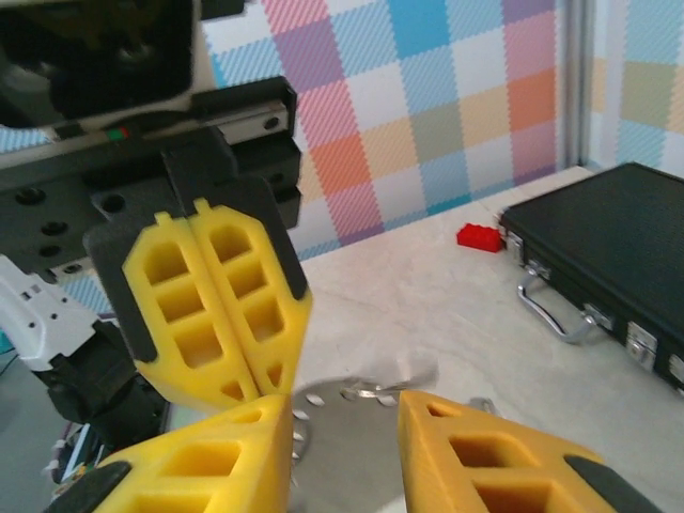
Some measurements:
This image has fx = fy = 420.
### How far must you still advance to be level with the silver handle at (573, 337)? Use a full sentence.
The along-axis distance from the fingertips to the silver handle at (573, 337) works out to 10.9 inches.

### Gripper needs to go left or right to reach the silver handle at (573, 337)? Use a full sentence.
Relative to my fingers, the silver handle at (573, 337) is on my right.

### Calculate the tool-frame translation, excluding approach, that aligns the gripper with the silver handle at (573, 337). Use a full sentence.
To center the silver handle at (573, 337) on the tool axis, the gripper moves 9.3 inches right and 7.4 inches down.

